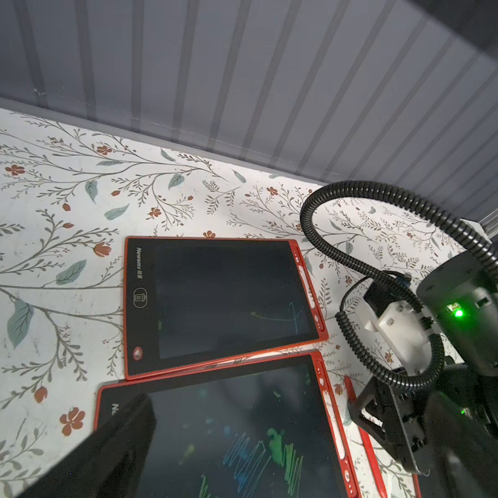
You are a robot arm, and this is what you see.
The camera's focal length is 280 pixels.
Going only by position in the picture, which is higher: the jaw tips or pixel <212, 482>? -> the jaw tips
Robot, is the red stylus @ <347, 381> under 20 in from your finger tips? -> yes
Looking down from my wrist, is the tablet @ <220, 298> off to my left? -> yes
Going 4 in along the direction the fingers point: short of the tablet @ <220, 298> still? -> yes
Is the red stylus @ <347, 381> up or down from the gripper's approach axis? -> down
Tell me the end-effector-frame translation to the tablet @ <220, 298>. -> 3.0 in to the left, 4.1 in down, 7.8 in forward
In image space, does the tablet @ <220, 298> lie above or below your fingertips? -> above
